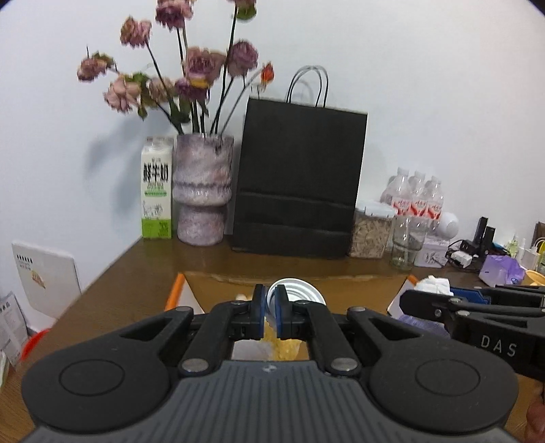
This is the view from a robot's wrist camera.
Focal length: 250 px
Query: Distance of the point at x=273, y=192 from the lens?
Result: About 523 mm.
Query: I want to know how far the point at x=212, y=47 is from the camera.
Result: About 508 mm.
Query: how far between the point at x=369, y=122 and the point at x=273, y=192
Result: About 322 mm.
